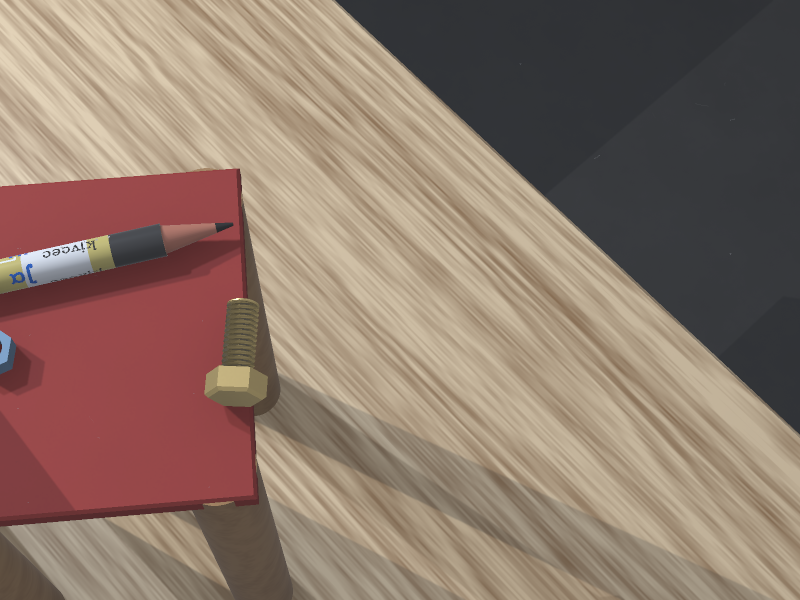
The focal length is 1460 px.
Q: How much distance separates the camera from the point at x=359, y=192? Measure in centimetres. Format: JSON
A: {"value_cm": 65.8}
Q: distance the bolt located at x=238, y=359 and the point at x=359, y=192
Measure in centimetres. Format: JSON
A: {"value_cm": 24.7}
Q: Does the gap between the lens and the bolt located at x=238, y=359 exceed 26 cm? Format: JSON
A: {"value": true}
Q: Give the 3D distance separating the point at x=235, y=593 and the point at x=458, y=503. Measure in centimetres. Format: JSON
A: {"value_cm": 10.7}
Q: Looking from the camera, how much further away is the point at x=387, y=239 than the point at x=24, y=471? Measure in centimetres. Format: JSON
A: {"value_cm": 22.8}
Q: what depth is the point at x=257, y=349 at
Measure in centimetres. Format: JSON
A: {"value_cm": 55.2}
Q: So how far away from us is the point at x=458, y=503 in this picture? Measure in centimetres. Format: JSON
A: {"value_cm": 60.3}
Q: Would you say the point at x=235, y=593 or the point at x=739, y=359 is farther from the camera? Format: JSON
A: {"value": "point at x=739, y=359"}
